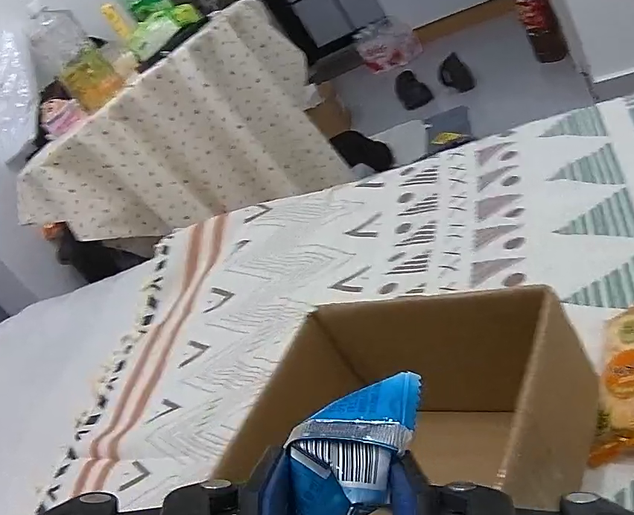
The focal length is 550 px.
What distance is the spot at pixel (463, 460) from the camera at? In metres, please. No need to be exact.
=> 0.30
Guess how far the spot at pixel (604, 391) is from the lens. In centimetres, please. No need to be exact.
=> 27
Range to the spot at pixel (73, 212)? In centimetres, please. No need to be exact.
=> 89
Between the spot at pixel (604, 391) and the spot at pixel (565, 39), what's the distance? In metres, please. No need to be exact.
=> 1.67
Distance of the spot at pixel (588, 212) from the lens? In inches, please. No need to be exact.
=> 17
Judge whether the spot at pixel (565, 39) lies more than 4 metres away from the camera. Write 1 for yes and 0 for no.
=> 0
